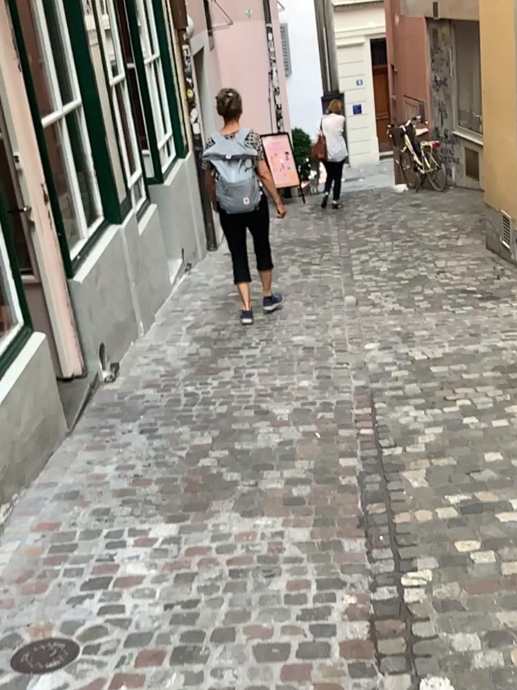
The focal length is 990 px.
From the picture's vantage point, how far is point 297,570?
3.25m

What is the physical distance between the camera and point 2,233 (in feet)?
14.7

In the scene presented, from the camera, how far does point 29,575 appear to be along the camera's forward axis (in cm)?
335

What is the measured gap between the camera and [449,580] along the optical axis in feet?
10.1

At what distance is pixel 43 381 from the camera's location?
4.64 m

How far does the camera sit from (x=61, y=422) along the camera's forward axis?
493 cm

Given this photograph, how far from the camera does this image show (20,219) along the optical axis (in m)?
4.69

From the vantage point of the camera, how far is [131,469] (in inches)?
169

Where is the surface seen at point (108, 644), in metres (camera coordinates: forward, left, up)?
(2.85, 0.44, -0.87)

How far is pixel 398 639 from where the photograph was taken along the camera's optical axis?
9.06ft

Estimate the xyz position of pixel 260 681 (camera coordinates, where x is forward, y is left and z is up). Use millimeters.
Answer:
(2609, -4, -901)
